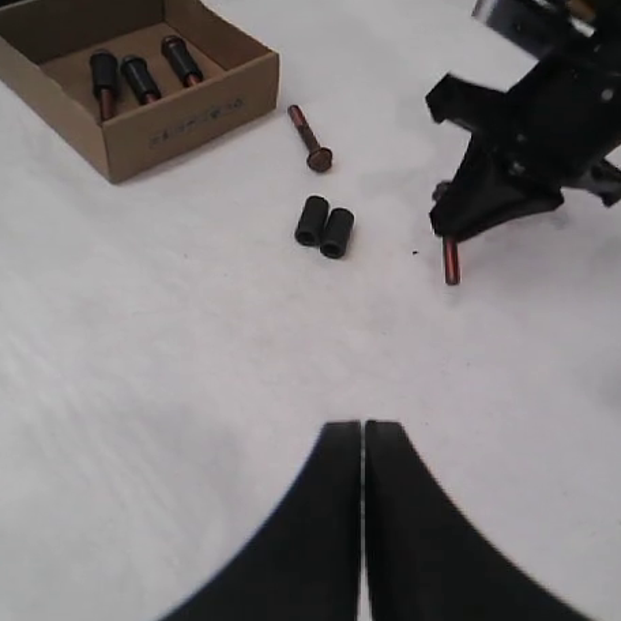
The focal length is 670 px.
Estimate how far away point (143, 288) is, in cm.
42.6
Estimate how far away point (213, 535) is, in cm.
34.2
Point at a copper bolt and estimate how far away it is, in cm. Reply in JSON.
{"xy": [450, 245], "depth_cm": 43.6}
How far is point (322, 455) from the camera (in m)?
0.101
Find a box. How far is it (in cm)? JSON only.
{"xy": [44, 38], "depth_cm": 52.8}
